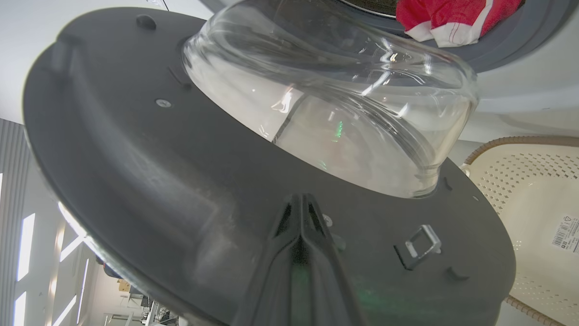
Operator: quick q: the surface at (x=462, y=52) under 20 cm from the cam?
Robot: No.
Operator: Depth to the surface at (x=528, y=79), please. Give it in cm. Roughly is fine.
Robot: Roughly 25 cm.
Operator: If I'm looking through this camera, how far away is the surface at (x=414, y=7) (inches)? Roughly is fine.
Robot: Roughly 13 in.
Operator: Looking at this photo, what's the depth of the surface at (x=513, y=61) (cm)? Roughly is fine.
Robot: Roughly 24 cm.
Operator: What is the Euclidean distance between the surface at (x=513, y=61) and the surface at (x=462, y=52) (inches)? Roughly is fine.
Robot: Roughly 2 in.
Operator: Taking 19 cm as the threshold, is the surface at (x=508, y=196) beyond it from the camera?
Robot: Yes.
